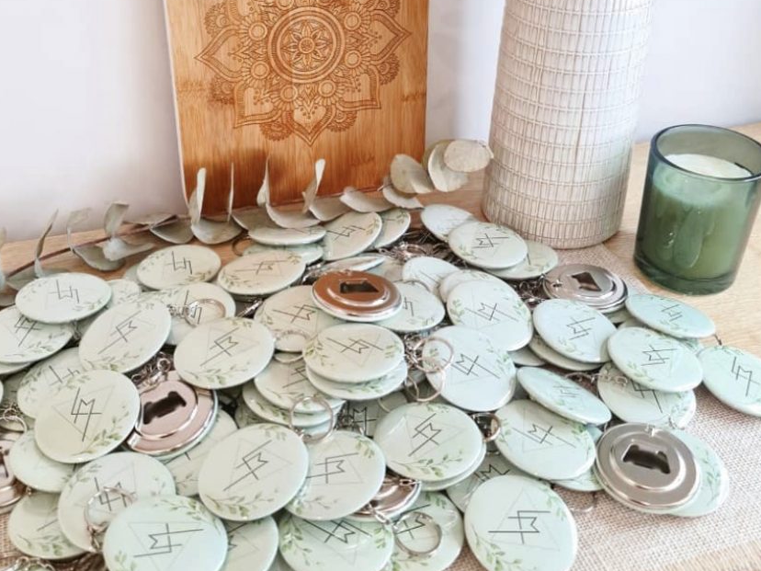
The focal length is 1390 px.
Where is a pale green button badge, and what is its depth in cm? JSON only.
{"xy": [164, 545], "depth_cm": 68.0}
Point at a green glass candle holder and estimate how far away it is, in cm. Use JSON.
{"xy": [698, 206], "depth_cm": 83.9}
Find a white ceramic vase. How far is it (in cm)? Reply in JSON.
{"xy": [571, 68], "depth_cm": 84.2}
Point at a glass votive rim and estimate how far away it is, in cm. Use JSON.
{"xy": [714, 154], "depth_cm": 89.4}
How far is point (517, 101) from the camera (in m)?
0.870
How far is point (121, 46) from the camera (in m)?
0.879
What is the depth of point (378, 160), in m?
0.945
